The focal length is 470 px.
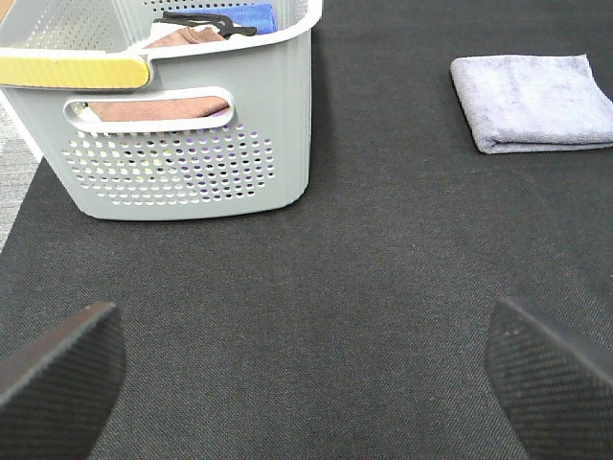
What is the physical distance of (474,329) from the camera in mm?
369

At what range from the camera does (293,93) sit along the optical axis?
34.7cm

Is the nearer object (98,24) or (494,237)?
(494,237)

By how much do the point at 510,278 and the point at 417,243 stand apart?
0.264ft

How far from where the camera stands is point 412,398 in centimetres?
33.8

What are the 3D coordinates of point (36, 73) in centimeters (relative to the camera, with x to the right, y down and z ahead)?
(-17.0, -8.6, 30.3)

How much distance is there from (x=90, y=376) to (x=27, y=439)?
1.9 cm

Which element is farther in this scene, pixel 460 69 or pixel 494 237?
pixel 460 69

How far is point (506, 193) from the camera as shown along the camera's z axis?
457mm

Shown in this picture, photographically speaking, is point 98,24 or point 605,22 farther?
point 605,22

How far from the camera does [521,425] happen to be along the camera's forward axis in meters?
0.10

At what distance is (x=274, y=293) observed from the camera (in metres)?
0.39

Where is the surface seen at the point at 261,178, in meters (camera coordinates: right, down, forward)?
(-0.037, -0.026, 0.408)

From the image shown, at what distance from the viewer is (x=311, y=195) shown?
46.2 cm

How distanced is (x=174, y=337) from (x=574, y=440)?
33.2cm

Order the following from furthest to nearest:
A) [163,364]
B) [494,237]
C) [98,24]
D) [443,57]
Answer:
[443,57], [98,24], [494,237], [163,364]

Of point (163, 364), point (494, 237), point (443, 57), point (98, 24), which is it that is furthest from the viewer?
point (443, 57)

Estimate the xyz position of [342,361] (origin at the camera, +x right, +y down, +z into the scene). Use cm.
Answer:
(2.8, 11.5, 35.6)

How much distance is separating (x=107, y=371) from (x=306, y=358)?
0.896 ft

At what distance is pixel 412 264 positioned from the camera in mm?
407

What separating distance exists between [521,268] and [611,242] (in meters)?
0.09

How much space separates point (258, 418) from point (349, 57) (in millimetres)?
447

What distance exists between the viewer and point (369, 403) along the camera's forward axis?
1.104ft
